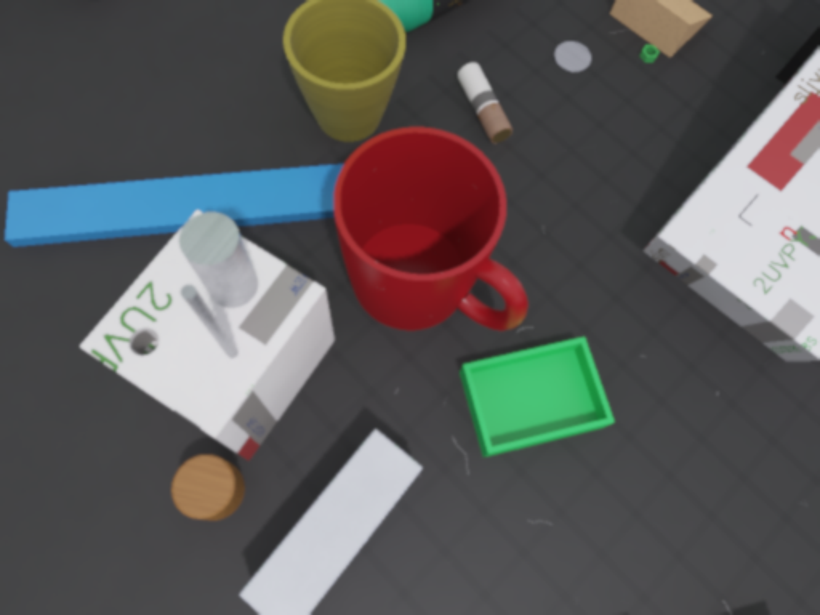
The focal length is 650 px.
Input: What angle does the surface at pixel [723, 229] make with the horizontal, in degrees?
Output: 20 degrees
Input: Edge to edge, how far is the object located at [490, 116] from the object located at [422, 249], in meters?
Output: 0.07 meters
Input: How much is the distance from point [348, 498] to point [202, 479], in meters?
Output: 0.07 meters
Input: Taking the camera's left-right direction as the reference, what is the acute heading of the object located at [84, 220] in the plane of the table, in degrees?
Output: 8 degrees
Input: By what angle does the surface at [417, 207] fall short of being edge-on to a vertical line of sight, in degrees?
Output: 5 degrees
